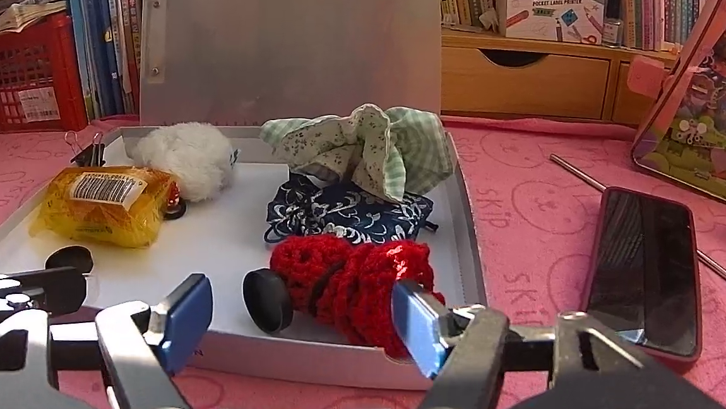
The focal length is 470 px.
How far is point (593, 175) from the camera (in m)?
0.364
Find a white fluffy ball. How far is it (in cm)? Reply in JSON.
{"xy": [194, 153], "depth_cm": 35.1}
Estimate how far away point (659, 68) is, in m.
0.351
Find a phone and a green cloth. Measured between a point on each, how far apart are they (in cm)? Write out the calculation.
Phone: at (643, 287), depth ≈ 21.8 cm
Green cloth: at (394, 153), depth ≈ 27.6 cm
Gap in the image plane ≈ 16.6 cm
Depth gap = 27.6 − 21.8 = 5.8 cm
Distance = √(gap in the image plane² + depth gap²) = √(16.6² + 5.8²) = 17.6 cm
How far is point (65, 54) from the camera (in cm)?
48.9
